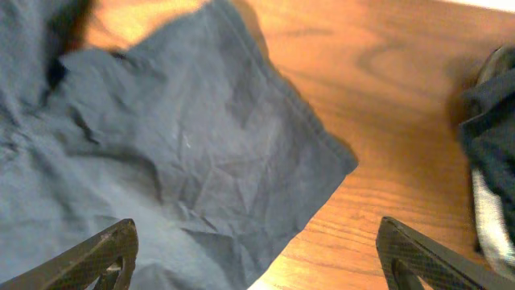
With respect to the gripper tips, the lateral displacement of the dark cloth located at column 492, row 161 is 0.187 m to the right.
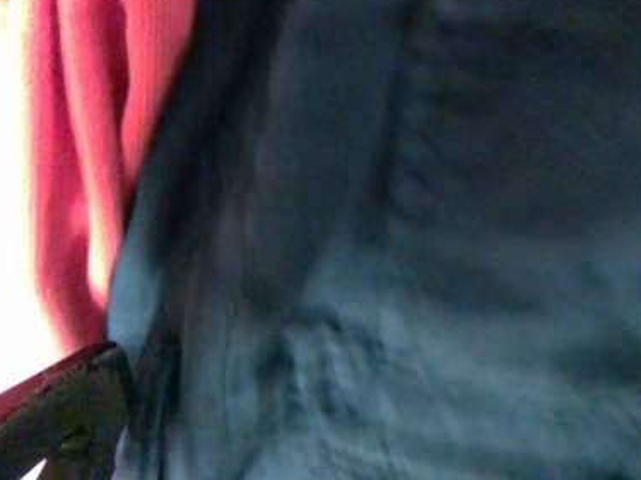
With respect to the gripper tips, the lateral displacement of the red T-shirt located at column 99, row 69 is 0.044 m to the left.
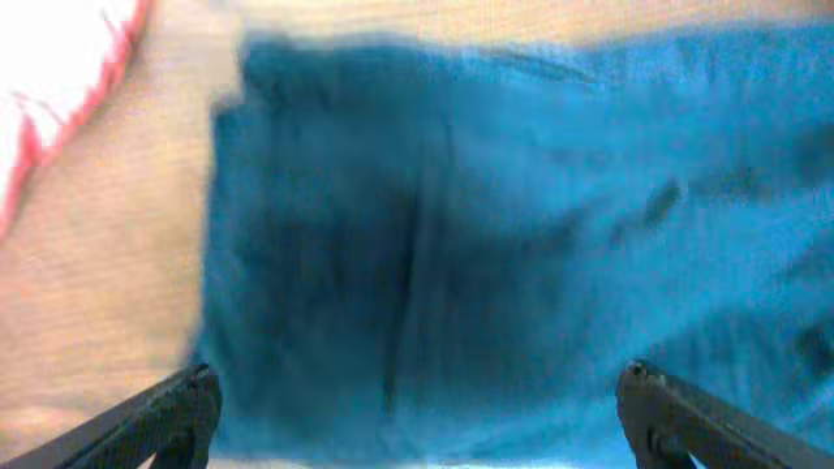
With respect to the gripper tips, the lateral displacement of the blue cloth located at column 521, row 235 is 0.059 m to the right.
